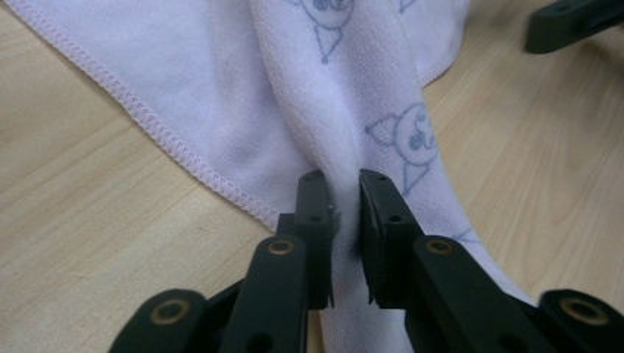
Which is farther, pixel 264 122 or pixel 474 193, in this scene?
pixel 474 193

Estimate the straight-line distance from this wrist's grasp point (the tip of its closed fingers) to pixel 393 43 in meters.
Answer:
0.062

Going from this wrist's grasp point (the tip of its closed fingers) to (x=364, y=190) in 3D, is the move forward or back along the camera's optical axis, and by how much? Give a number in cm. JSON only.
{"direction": "back", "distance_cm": 2.1}

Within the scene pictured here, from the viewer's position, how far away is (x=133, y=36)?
0.409ft

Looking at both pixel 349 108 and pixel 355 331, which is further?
pixel 349 108

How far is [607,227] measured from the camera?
0.162 metres

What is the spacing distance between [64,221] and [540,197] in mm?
198

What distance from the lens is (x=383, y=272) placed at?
0.074 meters

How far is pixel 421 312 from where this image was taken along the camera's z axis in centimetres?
6.6

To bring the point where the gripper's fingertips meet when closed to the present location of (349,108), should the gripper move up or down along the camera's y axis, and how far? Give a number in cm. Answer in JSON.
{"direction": "up", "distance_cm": 3.2}

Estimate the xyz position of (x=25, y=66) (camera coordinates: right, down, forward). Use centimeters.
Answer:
(-9.9, -3.8, 10.9)

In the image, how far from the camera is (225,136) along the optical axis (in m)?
0.100

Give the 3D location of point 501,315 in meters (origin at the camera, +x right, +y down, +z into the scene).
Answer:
(0.029, 0.022, 0.049)

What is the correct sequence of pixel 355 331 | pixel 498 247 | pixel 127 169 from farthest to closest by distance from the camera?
pixel 498 247
pixel 127 169
pixel 355 331

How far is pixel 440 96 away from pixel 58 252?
17.2cm

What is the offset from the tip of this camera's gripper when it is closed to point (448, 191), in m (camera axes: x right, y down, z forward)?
(0.040, -0.002, 0.004)

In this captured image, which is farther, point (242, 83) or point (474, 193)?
point (474, 193)

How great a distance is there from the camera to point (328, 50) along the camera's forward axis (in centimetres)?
11.3

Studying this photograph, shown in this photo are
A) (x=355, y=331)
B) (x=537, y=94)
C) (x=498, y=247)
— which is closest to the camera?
(x=355, y=331)

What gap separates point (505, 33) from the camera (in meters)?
0.216

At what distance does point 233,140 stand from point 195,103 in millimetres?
33

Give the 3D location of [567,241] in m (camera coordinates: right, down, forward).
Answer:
(0.121, 0.031, 0.150)

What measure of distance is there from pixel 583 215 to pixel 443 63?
106 mm

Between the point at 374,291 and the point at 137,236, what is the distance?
7.3 centimetres

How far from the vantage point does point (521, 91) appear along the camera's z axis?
0.630ft

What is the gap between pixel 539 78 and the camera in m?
0.204

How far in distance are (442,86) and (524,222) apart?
80 mm
